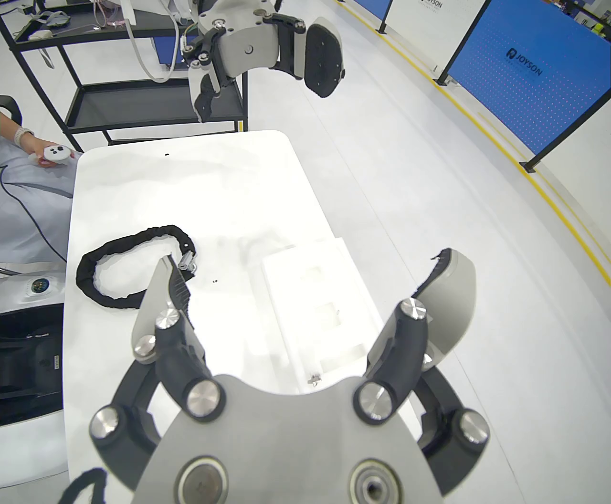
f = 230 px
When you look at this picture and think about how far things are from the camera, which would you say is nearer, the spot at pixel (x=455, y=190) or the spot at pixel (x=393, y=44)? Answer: spot at pixel (x=455, y=190)
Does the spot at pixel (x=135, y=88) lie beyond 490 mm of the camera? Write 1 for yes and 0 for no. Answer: 1
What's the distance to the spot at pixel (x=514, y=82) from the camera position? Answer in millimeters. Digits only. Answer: 1863
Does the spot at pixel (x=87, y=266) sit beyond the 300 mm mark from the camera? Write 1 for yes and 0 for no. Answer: 1
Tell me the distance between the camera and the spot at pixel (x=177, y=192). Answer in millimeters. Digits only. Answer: 581
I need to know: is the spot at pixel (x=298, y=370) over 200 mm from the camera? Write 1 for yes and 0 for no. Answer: 1
